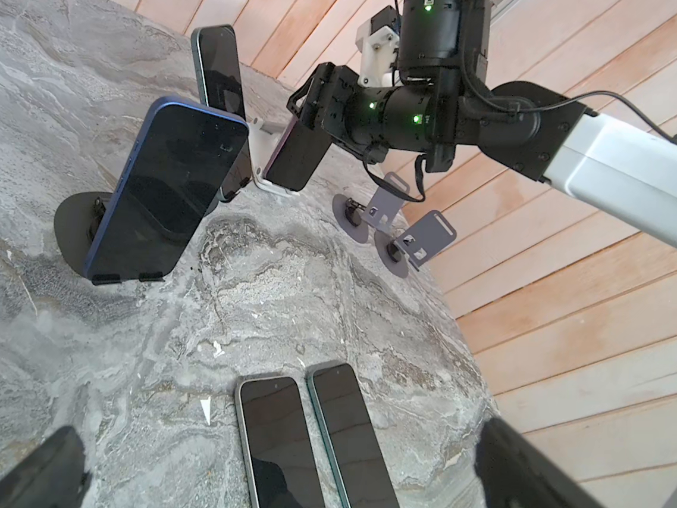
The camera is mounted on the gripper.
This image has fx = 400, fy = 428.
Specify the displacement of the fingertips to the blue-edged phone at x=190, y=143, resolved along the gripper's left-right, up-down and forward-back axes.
2.1 inches to the left / 0.5 inches up / 7.2 inches forward
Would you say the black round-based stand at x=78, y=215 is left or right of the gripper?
left
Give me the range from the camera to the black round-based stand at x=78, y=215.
13.3 inches
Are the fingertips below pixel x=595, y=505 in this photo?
no
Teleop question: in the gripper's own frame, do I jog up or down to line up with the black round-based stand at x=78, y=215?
down
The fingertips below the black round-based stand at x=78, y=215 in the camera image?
yes
